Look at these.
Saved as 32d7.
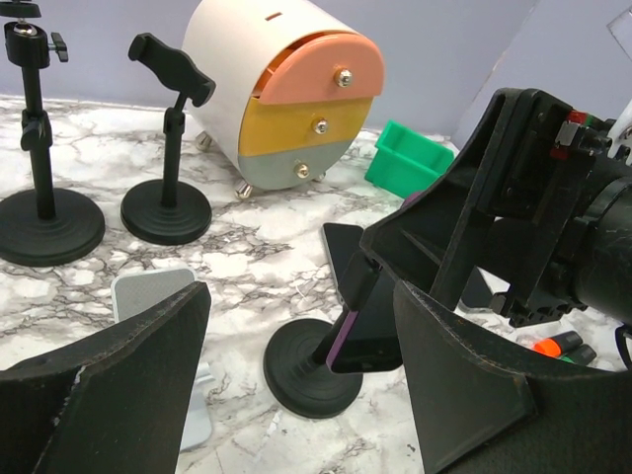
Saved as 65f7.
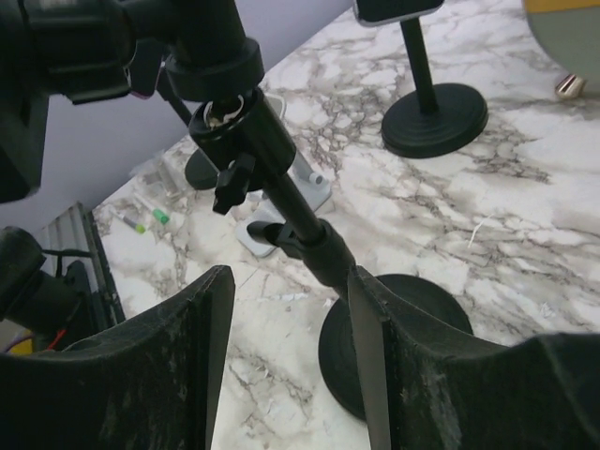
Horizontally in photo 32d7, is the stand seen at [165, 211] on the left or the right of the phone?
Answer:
Left
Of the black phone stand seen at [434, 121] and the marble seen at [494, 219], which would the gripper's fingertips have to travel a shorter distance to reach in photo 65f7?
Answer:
The marble
